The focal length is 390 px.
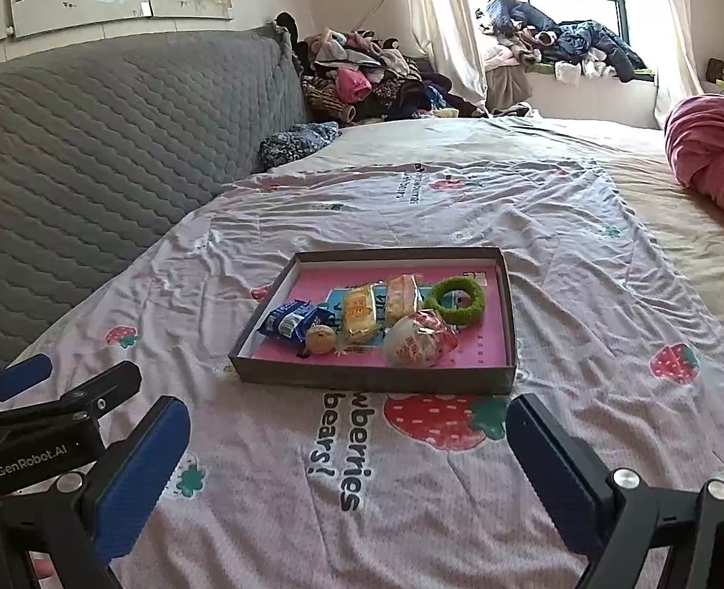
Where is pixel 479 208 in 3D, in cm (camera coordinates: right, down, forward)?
(20.8, -15.0, 64.6)

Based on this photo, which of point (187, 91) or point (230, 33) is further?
point (230, 33)

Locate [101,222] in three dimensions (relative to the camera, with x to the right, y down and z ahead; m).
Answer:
(-0.587, -0.160, 0.712)

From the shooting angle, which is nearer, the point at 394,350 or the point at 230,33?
the point at 394,350

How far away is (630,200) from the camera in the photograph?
25.27 inches

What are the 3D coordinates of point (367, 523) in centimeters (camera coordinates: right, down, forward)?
(0.5, 17.3, 25.3)

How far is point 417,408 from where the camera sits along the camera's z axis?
350mm

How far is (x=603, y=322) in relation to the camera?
38.7 cm

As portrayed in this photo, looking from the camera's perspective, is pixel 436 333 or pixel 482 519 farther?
pixel 436 333

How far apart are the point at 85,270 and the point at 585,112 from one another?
2997 millimetres

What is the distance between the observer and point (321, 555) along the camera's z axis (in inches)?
9.13

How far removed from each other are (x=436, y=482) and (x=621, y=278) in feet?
1.247

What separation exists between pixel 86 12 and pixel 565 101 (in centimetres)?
282.6

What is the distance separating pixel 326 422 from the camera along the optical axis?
1.175 ft

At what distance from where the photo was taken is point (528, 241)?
543 mm

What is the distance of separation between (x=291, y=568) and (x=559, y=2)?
3750 mm

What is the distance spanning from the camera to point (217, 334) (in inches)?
19.37

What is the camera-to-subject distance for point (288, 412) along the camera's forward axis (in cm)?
37.4

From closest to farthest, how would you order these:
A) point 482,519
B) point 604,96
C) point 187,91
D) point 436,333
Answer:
point 482,519 → point 436,333 → point 187,91 → point 604,96

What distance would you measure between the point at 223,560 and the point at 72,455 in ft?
0.598

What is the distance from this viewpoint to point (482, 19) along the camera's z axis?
2.187 m

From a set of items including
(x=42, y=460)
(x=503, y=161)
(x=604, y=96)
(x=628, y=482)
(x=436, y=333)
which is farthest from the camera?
(x=604, y=96)

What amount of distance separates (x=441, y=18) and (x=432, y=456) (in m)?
2.586
